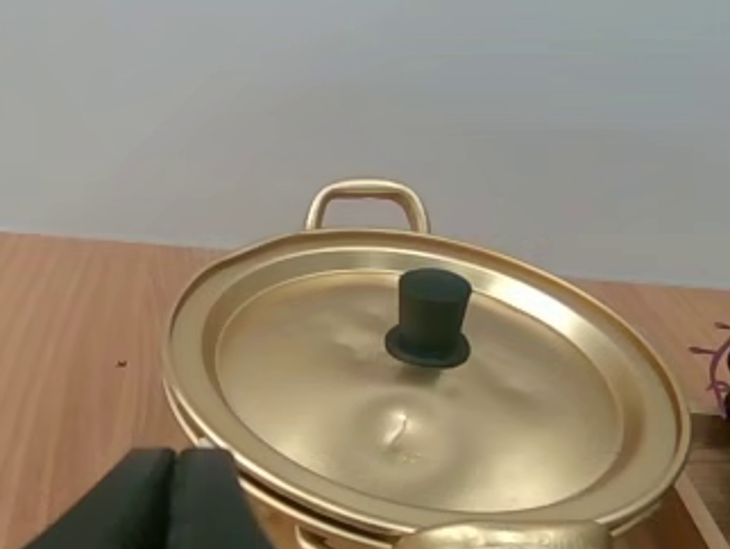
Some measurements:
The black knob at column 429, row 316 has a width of 0.020 m.
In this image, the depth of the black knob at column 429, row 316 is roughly 0.273 m.
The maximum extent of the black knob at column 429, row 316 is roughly 0.031 m.
